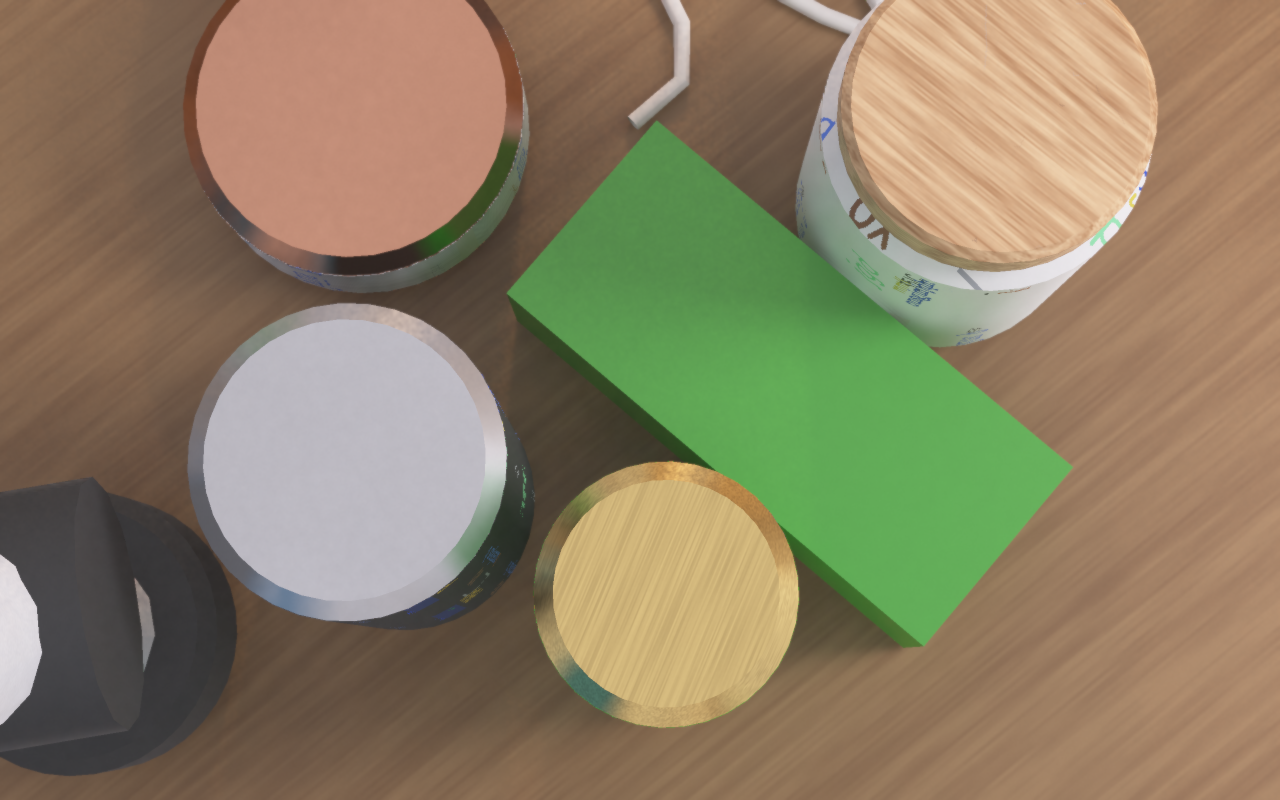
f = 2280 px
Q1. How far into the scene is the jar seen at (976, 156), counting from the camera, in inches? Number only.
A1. 18.9

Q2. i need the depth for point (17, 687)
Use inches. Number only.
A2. 17.1

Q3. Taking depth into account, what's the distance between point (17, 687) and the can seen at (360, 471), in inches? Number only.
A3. 3.2

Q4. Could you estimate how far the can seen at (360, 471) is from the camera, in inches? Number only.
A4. 18.4

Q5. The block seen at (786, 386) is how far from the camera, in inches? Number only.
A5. 21.5

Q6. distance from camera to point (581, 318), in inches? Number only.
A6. 21.6

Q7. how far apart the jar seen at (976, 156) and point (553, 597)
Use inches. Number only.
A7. 5.1

